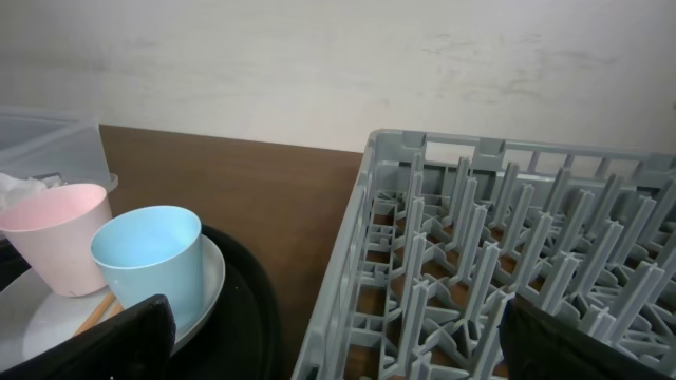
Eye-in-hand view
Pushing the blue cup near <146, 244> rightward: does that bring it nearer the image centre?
Yes
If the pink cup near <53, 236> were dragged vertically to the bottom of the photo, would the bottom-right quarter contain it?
No
